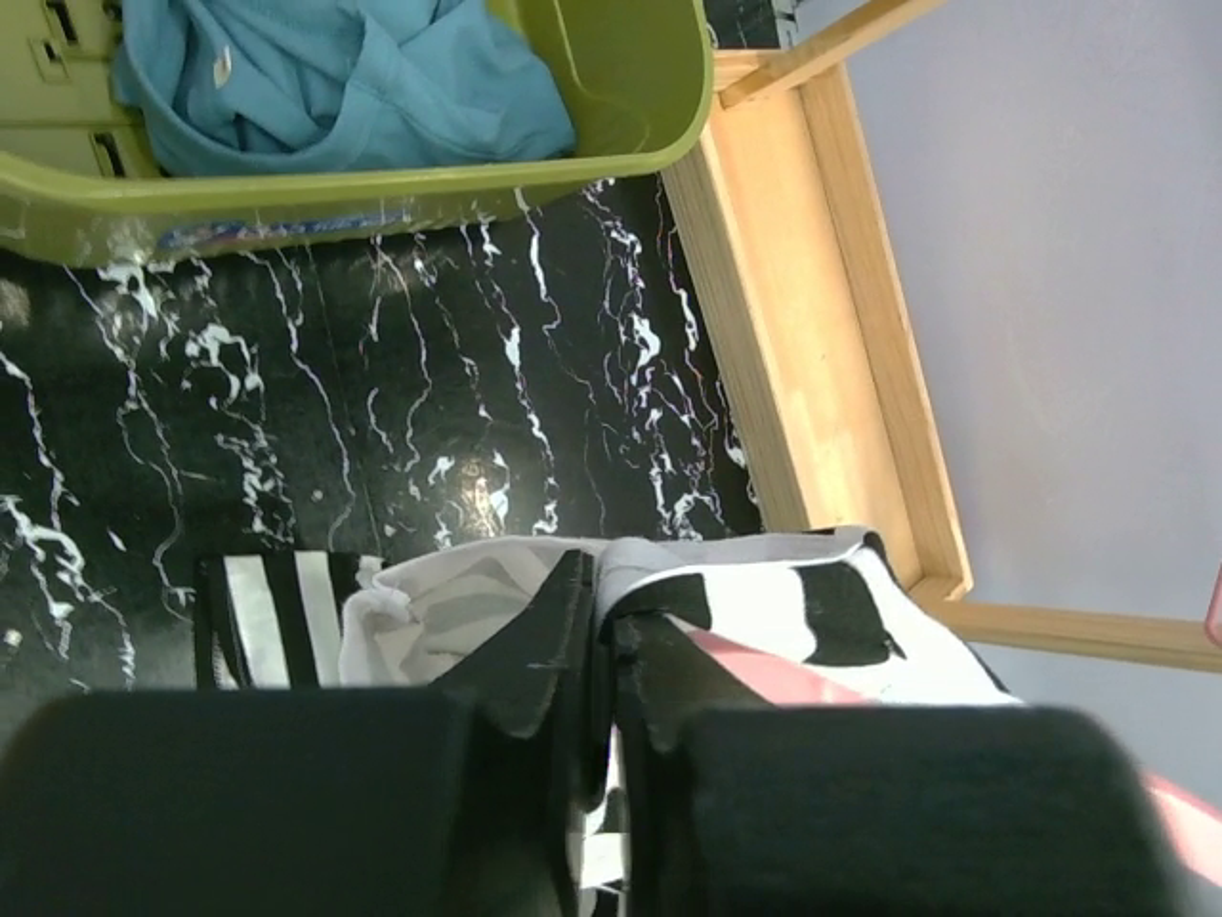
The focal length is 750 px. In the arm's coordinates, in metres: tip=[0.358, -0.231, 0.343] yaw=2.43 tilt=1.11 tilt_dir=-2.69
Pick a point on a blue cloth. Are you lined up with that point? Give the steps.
Blue cloth: at (249, 86)
Where the gripper would land if it went straight down: (604, 562)
Offset right in the image ≈ -0.020 m
Offset up in the image ≈ 0.221 m
Image right, in the arm's axes = (cos(yaw), sin(yaw)) = (cos(2.43), sin(2.43)) = (-0.757, 0.653)
Image up, in the arm's axes = (-sin(yaw), cos(yaw)) = (-0.653, -0.757)
Move = offset right × image right + offset up × image up = -0.020 × (-0.757, 0.653) + 0.221 × (-0.653, -0.757) = (-0.129, -0.180) m
Goal = tip + move = (0.358, -0.231) + (-0.129, -0.180) = (0.229, -0.411) m
Length of the move = √((-0.129)² + (-0.180)²) = 0.221 m
Lined up (within 0.02 m)? 0.221 ≥ 0.02, so no
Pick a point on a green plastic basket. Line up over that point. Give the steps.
Green plastic basket: at (86, 199)
Where the gripper would land if it went straight down: (604, 562)
Offset right in the image ≈ -0.083 m
Offset up in the image ≈ 0.112 m
Image right, in the arm's axes = (cos(yaw), sin(yaw)) = (cos(2.43), sin(2.43)) = (-0.757, 0.653)
Image up, in the arm's axes = (-sin(yaw), cos(yaw)) = (-0.653, -0.757)
Move = offset right × image right + offset up × image up = -0.083 × (-0.757, 0.653) + 0.112 × (-0.653, -0.757) = (-0.010, -0.139) m
Goal = tip + move = (0.358, -0.231) + (-0.010, -0.139) = (0.348, -0.370) m
Length of the move = √((-0.010)² + (-0.139)²) = 0.139 m
Lined up before moving (within 0.02 m)? 0.139 ≥ 0.02, so no
